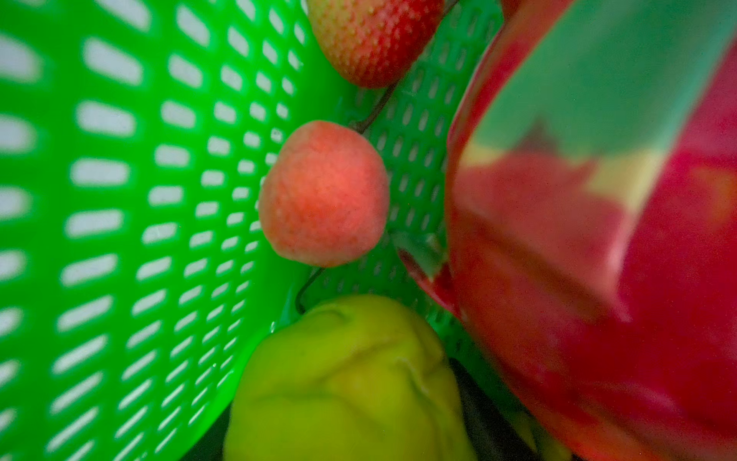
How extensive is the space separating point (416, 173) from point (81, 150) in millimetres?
102

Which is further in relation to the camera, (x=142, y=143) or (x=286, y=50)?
(x=286, y=50)

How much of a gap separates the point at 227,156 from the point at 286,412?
0.181 feet

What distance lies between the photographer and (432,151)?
4.49 inches

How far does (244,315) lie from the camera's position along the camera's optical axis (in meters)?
0.096

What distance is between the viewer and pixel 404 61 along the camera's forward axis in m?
0.077

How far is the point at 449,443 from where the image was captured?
0.053m

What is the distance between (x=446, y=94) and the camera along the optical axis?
0.361 ft

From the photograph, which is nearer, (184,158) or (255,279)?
(184,158)

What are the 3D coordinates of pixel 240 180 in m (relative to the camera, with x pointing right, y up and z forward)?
(-0.033, 0.012, 0.071)

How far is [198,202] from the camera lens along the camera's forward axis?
0.060 m

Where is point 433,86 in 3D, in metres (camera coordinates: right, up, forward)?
(0.030, 0.055, 0.109)

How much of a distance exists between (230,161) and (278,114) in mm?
22

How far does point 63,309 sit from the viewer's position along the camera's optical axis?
1.62 inches

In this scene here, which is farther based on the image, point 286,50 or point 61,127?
point 286,50

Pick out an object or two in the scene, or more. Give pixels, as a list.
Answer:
- green pear (342,383)
- pink dragon fruit (598,239)

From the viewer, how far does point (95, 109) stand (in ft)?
0.125

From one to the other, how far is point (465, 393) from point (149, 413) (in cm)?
8.1
